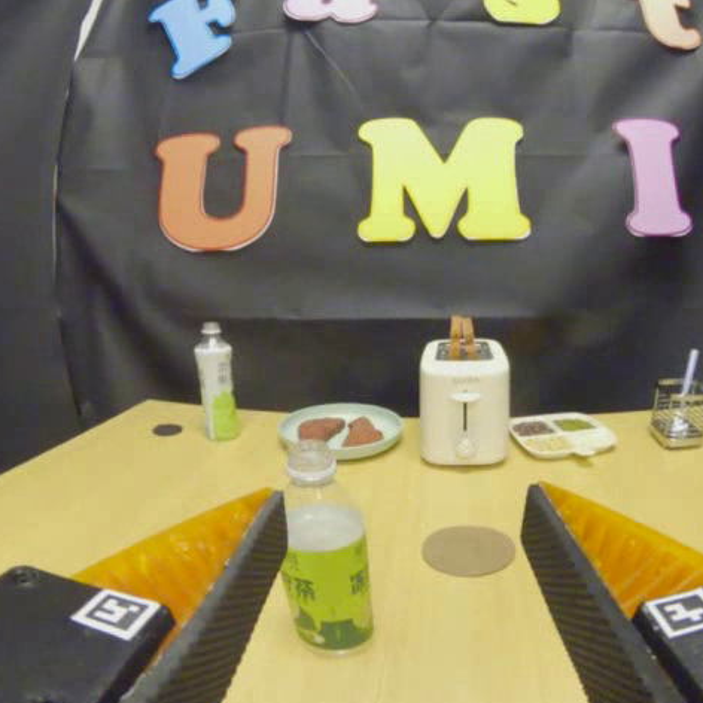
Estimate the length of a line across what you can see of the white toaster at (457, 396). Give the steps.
Real size ≈ 11.8 cm
Edge pixels: (420, 397), (507, 395)
Apparent size = sqrt((507 - 420)^2 + (397 - 395)^2) = 87 px
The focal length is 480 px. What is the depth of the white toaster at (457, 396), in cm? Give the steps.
Distance = focal length * real size / apparent size = 480 * 11.8 / 87 = 65.1 cm
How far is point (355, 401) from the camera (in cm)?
95.0
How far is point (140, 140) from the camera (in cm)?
92.0
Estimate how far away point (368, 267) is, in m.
0.945
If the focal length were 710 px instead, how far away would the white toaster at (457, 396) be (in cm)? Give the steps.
Distance = focal length * real size / apparent size = 710 * 11.8 / 87 = 96.3 cm
